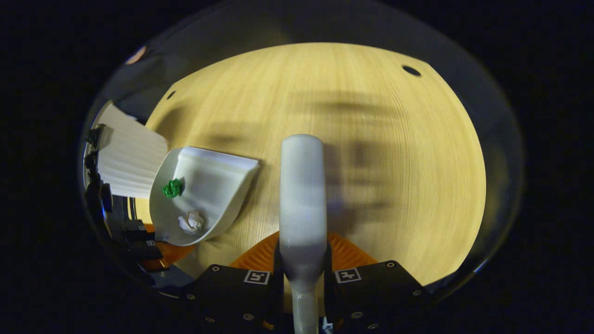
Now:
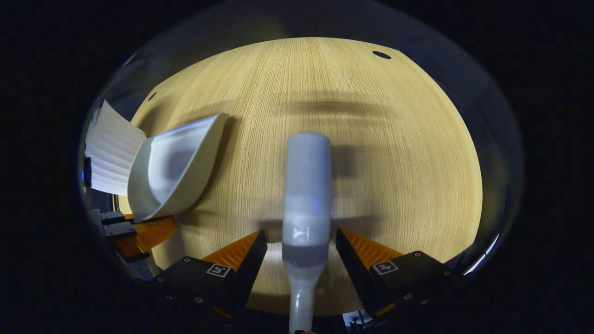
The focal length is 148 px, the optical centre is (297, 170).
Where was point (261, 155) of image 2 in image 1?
hidden
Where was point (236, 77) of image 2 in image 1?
[265, 83]
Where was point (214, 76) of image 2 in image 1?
[240, 78]
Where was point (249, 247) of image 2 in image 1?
on the gripper
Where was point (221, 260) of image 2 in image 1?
on the gripper
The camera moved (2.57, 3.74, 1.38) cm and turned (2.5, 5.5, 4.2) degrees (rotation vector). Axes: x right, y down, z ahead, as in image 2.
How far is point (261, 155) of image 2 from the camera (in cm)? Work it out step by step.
In image 1: hidden, so can't triangulate
Depth by eye: about 17.9 cm
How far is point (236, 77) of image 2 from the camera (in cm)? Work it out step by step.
In image 1: (265, 83)
Lens distortion: too large to triangulate
Depth by eye: about 23.3 cm
